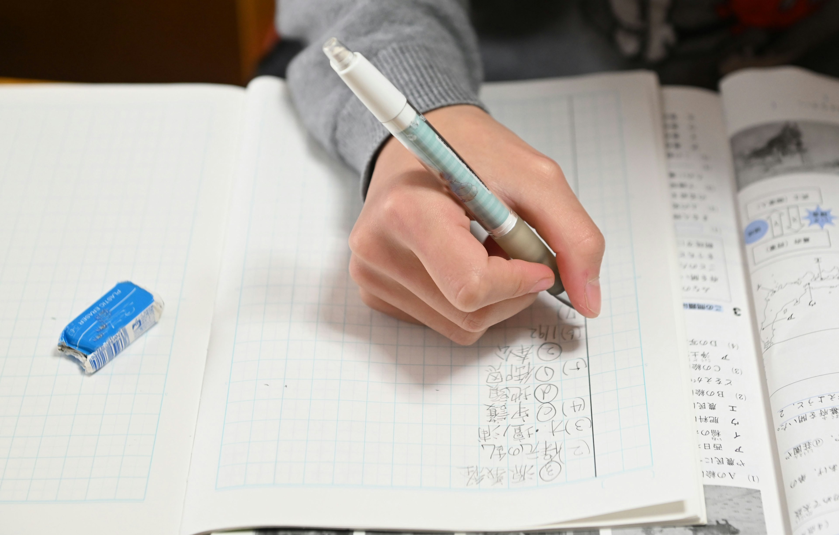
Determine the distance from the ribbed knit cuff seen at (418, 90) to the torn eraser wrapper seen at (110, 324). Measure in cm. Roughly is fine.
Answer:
Approximately 15 centimetres
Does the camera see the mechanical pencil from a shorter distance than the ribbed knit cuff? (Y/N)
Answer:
Y
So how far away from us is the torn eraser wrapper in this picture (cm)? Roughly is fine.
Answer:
Approximately 33 centimetres
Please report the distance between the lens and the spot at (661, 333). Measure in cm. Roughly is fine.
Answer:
Approximately 32 centimetres
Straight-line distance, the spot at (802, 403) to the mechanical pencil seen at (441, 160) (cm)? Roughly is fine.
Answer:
Approximately 16 centimetres
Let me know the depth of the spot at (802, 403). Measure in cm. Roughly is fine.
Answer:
Approximately 31 centimetres
